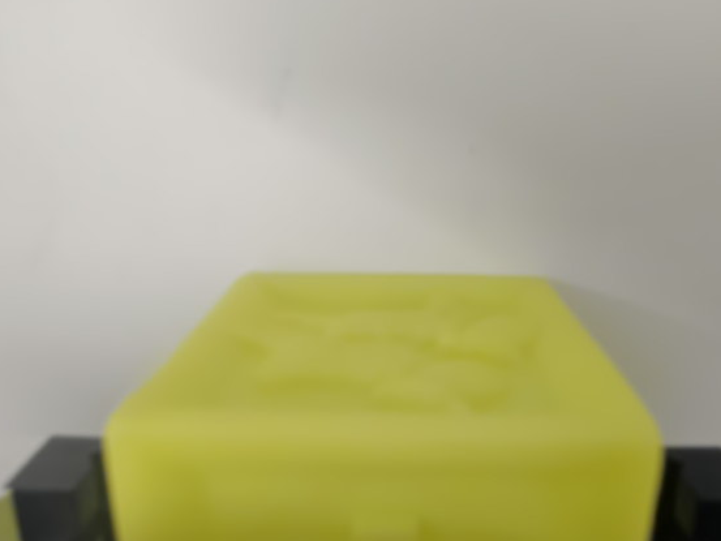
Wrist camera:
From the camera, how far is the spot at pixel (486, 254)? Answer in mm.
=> 112 millimeters
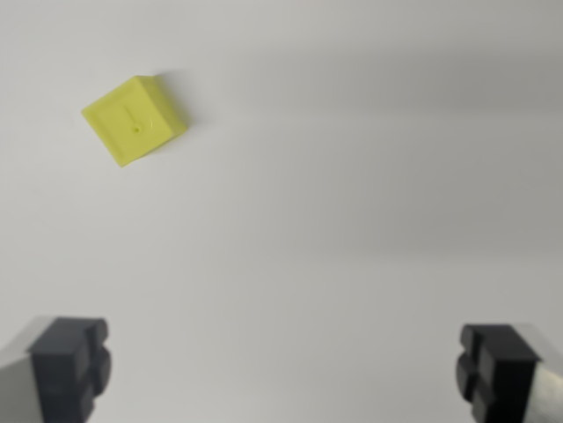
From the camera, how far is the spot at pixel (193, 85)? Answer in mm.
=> 402 millimeters
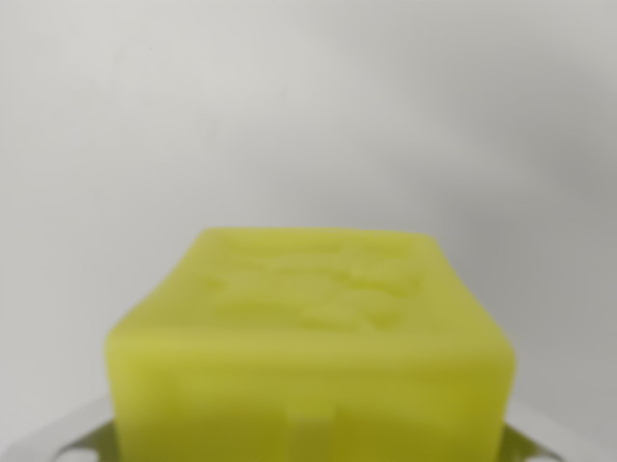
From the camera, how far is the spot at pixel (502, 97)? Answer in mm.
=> 268 millimeters
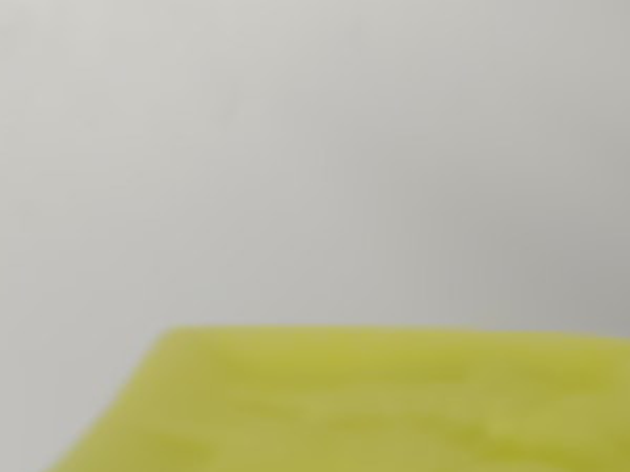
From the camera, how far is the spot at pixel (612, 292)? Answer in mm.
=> 351 millimeters
